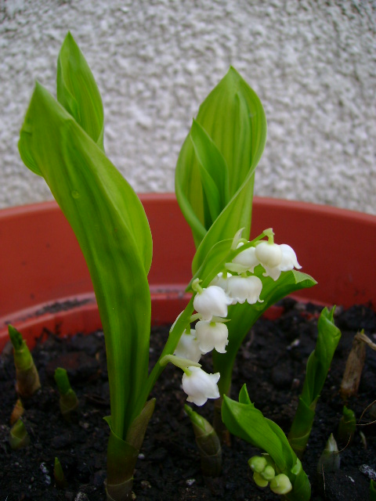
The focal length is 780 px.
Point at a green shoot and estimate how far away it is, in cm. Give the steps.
Pixel: (315, 380)
Edge pixels: (298, 456), (334, 308)
Size in the image = √((334 − 298)² + (456 − 308)²) = 152 px
True size ≈ 4.2 cm
Depth = focal length × true size ÷ size in the image = 780 × 4.2 ÷ 152 = 21.6 cm
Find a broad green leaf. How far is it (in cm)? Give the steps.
Pixel: (100, 239)
Edge pixels: (41, 86), (141, 409)
Size in the image = √((141 − 41)² + (409 − 86)²) = 338 px
True size ≈ 7.8 cm
Depth = focal length × true size ÷ size in the image = 780 × 7.8 ÷ 338 = 18.0 cm
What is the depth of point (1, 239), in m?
0.281
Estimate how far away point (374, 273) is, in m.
0.292
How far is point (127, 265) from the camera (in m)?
0.185
